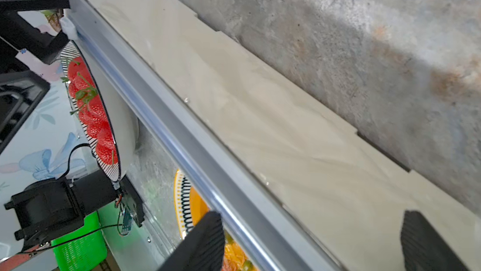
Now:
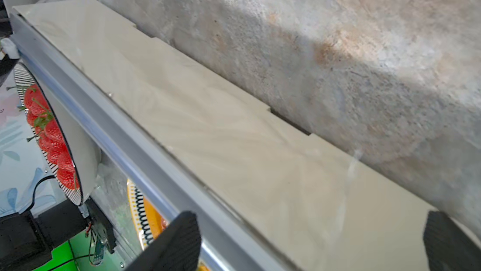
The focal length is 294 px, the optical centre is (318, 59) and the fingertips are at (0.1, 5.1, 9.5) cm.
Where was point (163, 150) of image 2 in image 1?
[251, 176]
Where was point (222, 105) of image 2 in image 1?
[316, 130]
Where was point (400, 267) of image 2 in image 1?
out of view
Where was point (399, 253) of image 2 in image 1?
out of view
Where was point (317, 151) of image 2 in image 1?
[429, 197]
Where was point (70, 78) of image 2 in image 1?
[137, 71]
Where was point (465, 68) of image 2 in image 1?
out of view
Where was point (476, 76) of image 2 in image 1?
out of view
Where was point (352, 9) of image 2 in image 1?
out of view
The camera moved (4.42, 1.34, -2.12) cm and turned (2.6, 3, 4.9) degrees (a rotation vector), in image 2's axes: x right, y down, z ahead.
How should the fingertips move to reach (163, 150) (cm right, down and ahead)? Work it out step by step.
In image 1: (251, 176)
Lens distortion: small
Corrected for the turn = (251, 176) rotated by (-2.6, -3, -4.9) degrees = (244, 200)
Parallax in x = 244 - 163 = 81 px
Pixels from centre = 244 - 318 = -74 px
Depth = (focal length × move right - pixels from centre × move ahead) / parallax = (294 × 4.42 - (-74) × (-2.12)) / 81 = (1299.48 - 156.88) / 81 = 1142.6 / 81 = 14.1 cm
Right of the camera ≈ -7.4 cm
Down from the camera ≈ 4.1 cm
Offset = (right, down, depth) - fingertips = (-7.4, 4.1, 14.1) - (0.1, 5.1, 9.5) = (-7.5, -1.0, 4.6) cm
Would the fingertips close on that exact spot? no
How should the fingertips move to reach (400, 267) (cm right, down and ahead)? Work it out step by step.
In image 1: out of view, so can't triangulate
Depth ≈ 10.7 cm
Right of the camera ≈ 3.0 cm
Down from the camera ≈ 7.1 cm
Offset = (right, down, depth) - fingertips = (3.0, 7.1, 10.7) - (0.1, 5.1, 9.5) = (2.9, 2.0, 1.2) cm
Would the fingertips close on that exact spot? no
